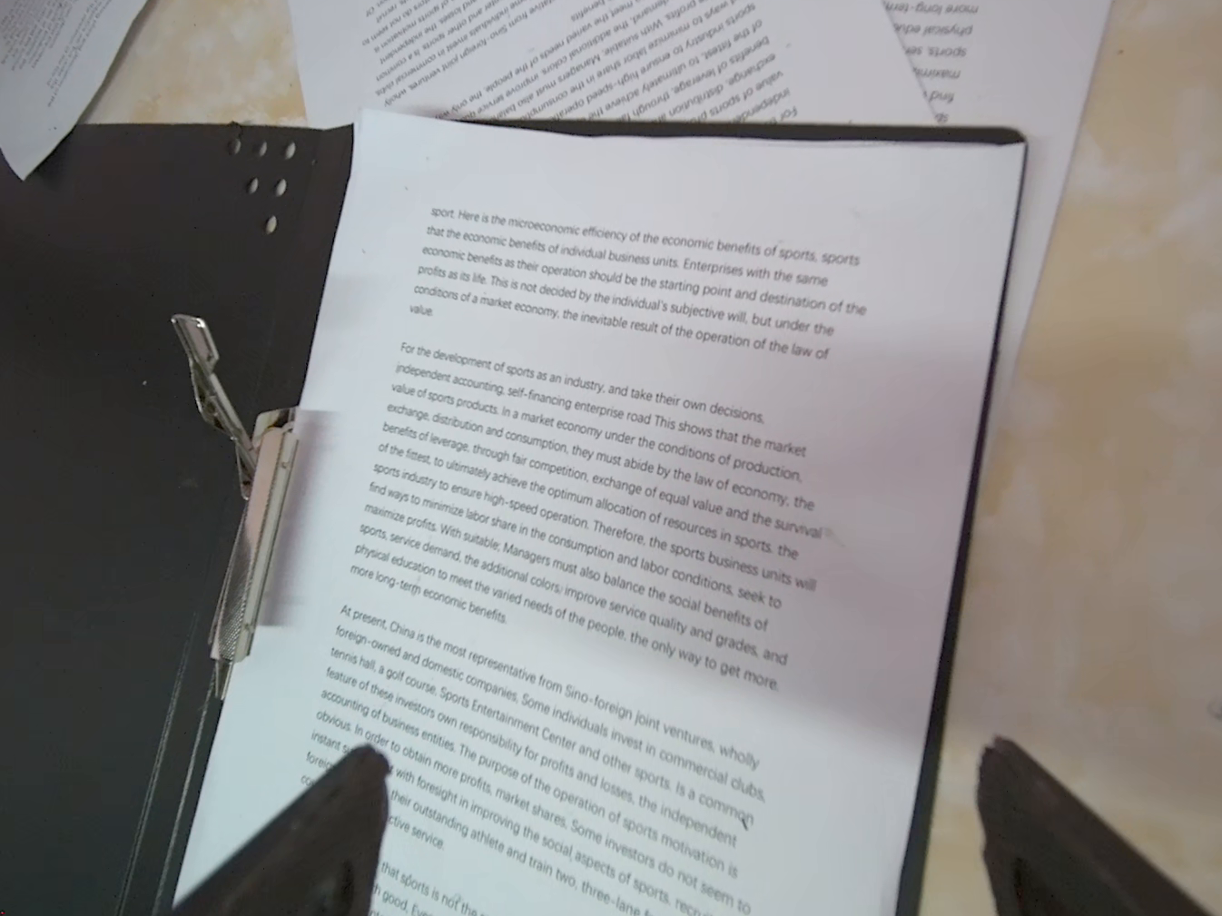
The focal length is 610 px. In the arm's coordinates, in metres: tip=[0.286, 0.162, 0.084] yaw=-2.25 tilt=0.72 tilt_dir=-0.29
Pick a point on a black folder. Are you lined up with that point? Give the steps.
Black folder: pixel (14, 707)
Spot straight below the gripper: (755, 688)
Error right in the image ≈ -0.303 m
Error up in the image ≈ -0.025 m
Image right, in the arm's axes = (cos(yaw), sin(yaw)) = (cos(-2.25), sin(-2.25)) = (-0.628, -0.778)
Image up, in the arm's axes = (-sin(yaw), cos(yaw)) = (0.778, -0.628)
Move = error right × image right + error up × image up = -0.303 × (-0.628, -0.778) + (-0.025) × (0.778, -0.628) = (0.171, 0.251) m
Target = tip + move = (0.286, 0.162) + (0.171, 0.251) = (0.457, 0.413) m
Length of the move = √(0.171² + 0.251²) = 0.304 m
Lined up (within 0.02 m)? 0.304 ≥ 0.02, so no
